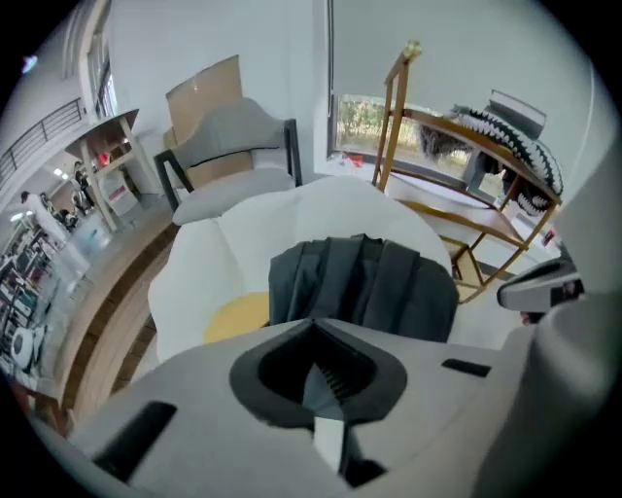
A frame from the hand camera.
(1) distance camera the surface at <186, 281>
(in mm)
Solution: It's about 350 millimetres away.
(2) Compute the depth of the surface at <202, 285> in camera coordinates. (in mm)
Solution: That's 373 millimetres.
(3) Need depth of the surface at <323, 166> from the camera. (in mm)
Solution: Roughly 713 millimetres.
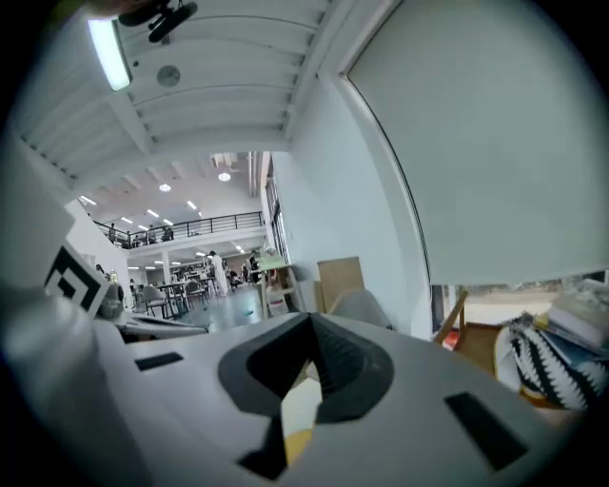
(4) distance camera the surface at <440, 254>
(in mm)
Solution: It's about 635 millimetres away.
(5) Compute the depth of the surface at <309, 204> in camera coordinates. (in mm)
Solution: That's 1600 millimetres.
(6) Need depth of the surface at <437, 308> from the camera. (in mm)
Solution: Roughly 689 millimetres.
